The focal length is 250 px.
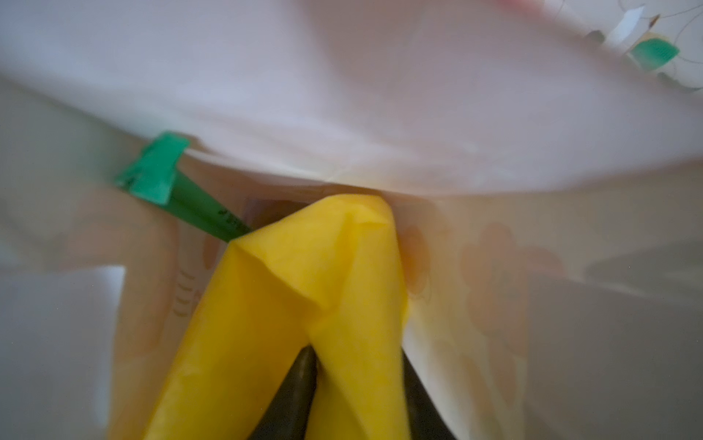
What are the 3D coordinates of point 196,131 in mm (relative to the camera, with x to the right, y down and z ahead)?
(-38, -20, 61)

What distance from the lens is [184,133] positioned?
6.1 centimetres

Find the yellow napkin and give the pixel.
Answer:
(316, 274)

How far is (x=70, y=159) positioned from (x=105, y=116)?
1.2 cm

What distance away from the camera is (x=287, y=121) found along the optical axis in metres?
0.058

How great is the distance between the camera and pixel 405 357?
83 millimetres

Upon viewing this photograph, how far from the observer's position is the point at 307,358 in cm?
8.4

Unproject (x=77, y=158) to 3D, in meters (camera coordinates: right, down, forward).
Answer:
(-0.059, -0.012, 0.053)

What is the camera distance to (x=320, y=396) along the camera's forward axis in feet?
0.266

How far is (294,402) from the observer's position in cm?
6.7

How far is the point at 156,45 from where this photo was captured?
0.044 m

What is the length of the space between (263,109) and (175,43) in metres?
0.018

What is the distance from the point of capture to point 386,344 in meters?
0.077

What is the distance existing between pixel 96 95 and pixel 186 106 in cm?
1.9
